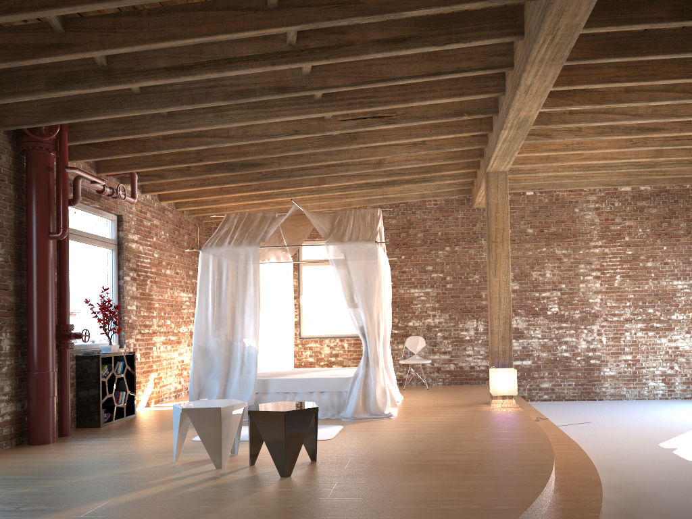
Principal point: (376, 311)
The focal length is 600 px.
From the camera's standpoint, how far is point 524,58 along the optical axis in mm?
4747

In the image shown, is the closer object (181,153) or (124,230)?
(181,153)

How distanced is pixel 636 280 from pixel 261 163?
6.67 metres

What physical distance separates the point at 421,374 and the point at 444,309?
123 cm

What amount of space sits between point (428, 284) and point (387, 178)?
2421 millimetres

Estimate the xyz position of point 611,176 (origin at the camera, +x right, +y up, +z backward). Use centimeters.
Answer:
(386, 221, -978)

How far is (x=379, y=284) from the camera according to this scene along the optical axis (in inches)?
284

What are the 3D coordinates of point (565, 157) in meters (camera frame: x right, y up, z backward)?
(2.76, 2.25, -8.70)

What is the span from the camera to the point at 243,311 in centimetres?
732

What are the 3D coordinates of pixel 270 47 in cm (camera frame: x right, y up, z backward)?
(-87, 217, -490)

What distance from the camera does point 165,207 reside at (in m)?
9.43

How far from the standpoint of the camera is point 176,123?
20.3 feet

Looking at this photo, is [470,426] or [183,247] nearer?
[470,426]

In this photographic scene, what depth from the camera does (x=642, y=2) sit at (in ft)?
15.2

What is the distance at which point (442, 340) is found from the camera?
1061cm

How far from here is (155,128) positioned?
244 inches

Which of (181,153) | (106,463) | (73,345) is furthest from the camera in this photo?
(181,153)

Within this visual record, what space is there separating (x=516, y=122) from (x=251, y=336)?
3883 millimetres

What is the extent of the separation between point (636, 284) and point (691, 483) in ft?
19.4

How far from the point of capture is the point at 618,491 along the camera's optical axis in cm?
487

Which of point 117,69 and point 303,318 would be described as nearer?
point 117,69

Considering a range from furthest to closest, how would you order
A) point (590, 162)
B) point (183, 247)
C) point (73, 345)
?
point (183, 247), point (590, 162), point (73, 345)

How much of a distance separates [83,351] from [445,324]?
19.3ft
